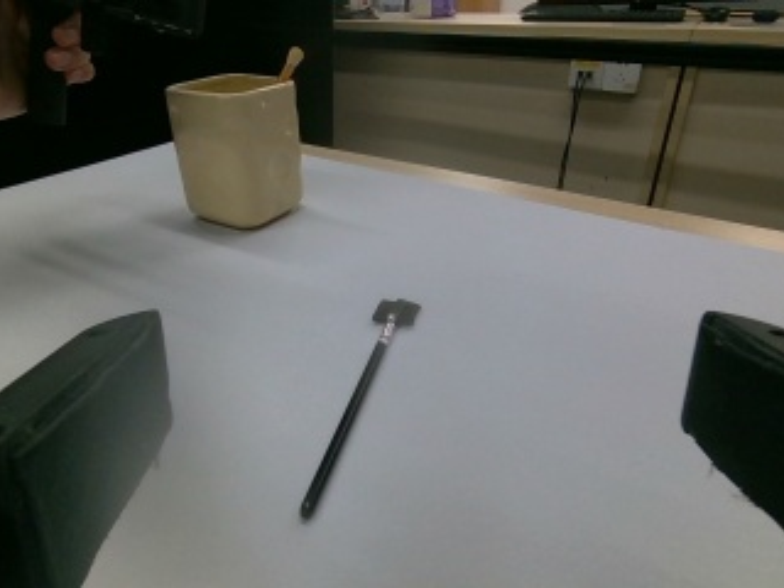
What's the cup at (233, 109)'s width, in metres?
0.099 metres
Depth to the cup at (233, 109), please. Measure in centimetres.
38.9 centimetres
